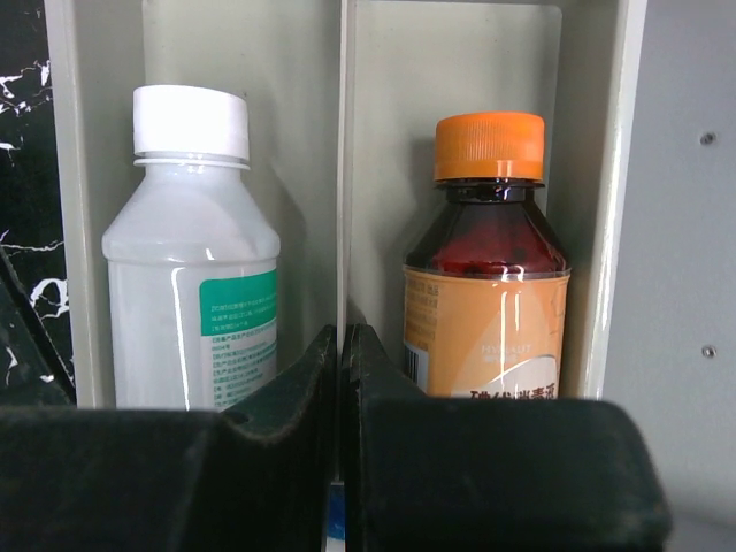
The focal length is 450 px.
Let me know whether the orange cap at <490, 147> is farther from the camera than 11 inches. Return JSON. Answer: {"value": false}
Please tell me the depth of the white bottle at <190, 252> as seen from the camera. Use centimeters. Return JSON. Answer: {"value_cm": 10.5}
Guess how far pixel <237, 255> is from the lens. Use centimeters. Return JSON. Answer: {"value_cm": 11.1}
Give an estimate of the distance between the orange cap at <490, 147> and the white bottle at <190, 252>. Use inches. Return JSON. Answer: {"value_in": 3.0}
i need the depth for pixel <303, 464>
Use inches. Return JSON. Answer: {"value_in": 3.0}
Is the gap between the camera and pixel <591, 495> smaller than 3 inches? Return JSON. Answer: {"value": true}
